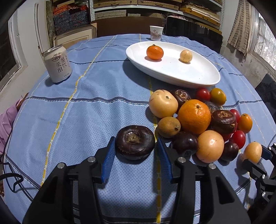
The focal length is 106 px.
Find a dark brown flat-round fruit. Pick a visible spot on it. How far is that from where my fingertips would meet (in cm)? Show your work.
Where the fingertips would meet: at (136, 141), depth: about 13.1 cm
Dark brown flat-round fruit: at (135, 145), depth: about 10.4 cm
Ahead = object depth - fingertip depth = 10.4 - 13.1 = -2.7 cm
Right of the fingertips: about -0.1 cm
Down from the fingertips: about -0.3 cm
Total distance = sqrt(ahead^2 + right^2 + down^2) = sqrt((-2.7)^2 + (-0.1)^2 + (-0.3)^2) = 2.7 cm
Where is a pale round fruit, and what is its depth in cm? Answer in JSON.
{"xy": [185, 55], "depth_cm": 24.8}
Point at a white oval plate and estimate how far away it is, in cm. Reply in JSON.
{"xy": [172, 79], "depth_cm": 16.2}
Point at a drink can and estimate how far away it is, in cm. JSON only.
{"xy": [58, 66], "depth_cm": 17.9}
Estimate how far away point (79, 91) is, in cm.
18.4
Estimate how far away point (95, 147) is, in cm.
11.9
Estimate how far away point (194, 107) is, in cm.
11.5
